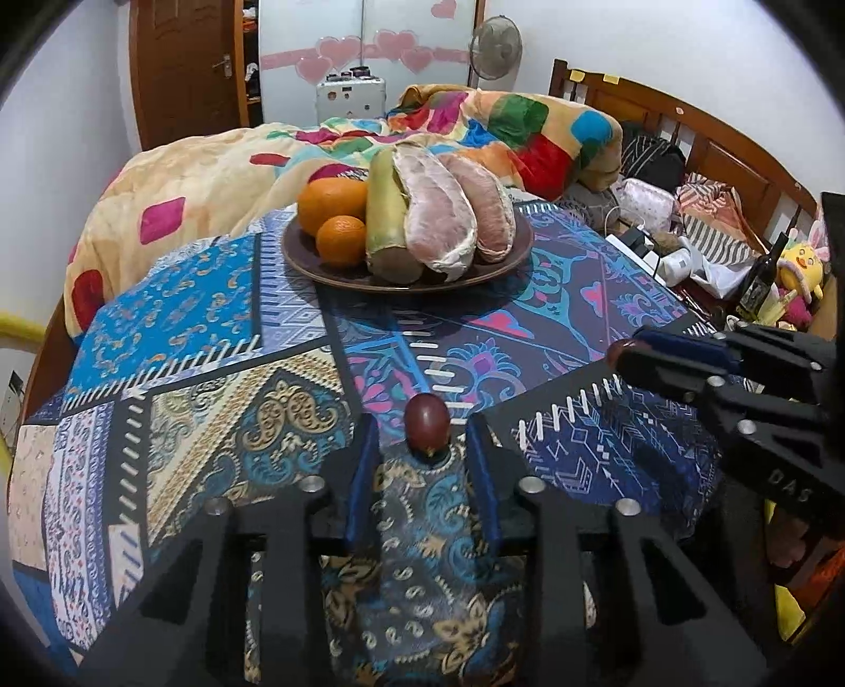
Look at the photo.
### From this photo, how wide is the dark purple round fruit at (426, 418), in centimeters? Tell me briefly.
The true width of the dark purple round fruit at (426, 418) is 1.8 centimeters.

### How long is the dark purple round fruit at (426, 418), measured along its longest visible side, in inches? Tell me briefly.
The physical length of the dark purple round fruit at (426, 418) comes to roughly 1.0 inches.

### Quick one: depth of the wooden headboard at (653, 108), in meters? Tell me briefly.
Relative to the camera, the wooden headboard at (653, 108) sits at a depth of 0.808 meters.

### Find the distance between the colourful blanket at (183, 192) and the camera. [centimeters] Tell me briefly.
The colourful blanket at (183, 192) is at a depth of 40.2 centimeters.

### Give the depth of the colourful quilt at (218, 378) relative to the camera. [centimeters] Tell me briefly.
The camera sees the colourful quilt at (218, 378) at a depth of 15.6 centimeters.

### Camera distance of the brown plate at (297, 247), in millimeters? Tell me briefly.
The camera is separated from the brown plate at (297, 247) by 221 millimeters.

